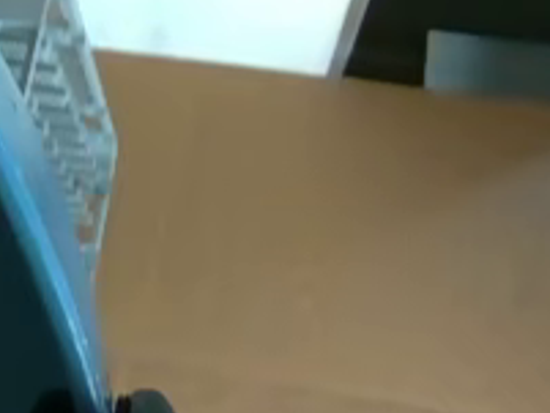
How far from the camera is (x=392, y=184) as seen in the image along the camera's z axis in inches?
47.41

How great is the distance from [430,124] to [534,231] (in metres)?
0.181

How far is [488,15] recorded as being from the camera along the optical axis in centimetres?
123.2

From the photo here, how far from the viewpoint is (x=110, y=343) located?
45.04 inches

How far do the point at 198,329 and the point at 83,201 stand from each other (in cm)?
22.8

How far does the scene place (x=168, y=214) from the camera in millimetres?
1184

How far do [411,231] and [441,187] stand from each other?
0.070 m

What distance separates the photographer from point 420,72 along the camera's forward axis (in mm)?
1225

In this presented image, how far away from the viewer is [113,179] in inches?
45.93

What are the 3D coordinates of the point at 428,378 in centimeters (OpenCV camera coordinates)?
(17.5, 20.4, 115.5)

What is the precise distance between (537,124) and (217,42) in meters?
0.423

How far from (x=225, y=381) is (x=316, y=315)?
0.458 feet

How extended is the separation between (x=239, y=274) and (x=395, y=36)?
14.72 inches

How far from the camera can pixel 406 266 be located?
3.879 ft

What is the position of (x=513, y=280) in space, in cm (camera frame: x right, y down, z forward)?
(28.1, 8.6, 118.2)

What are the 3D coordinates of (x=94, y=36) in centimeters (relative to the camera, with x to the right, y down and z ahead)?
(-25.1, -23.5, 120.4)

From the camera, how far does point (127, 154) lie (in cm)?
119.6

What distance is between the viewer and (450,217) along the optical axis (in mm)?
1196
